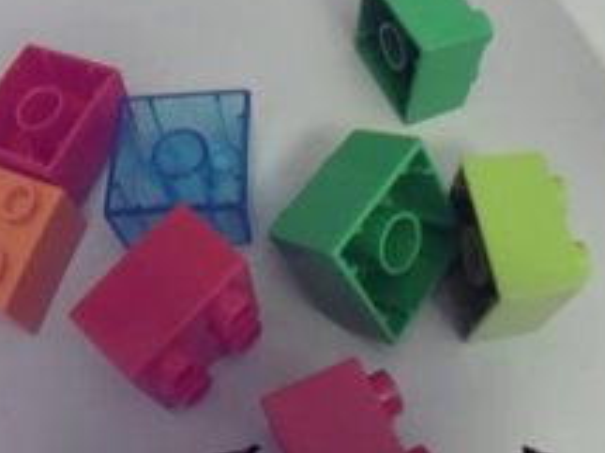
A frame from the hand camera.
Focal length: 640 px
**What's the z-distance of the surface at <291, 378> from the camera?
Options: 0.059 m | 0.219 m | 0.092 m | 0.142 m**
0.142 m

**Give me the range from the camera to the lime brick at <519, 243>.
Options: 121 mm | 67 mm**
121 mm

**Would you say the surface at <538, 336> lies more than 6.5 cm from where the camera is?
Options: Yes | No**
Yes

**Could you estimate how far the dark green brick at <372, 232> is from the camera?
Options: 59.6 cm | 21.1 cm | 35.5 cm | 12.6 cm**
12.6 cm

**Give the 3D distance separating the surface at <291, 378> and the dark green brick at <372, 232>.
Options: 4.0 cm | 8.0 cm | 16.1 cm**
4.0 cm

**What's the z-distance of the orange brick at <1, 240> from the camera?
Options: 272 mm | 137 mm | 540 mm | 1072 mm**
137 mm

